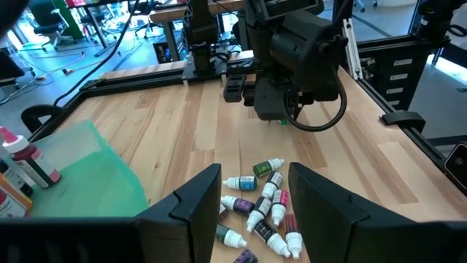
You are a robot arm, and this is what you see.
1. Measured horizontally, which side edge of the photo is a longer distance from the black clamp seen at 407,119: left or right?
left
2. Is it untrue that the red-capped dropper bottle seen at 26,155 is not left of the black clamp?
yes
